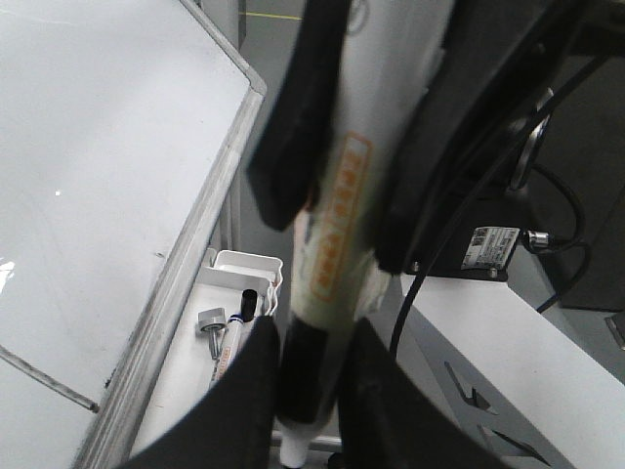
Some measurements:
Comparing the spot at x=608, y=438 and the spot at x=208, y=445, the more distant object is the spot at x=608, y=438.
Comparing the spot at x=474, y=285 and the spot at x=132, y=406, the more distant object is the spot at x=474, y=285.
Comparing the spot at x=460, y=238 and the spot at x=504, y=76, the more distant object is the spot at x=460, y=238.
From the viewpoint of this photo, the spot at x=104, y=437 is 20.1 cm away.
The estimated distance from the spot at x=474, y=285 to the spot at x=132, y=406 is 32.2 cm.
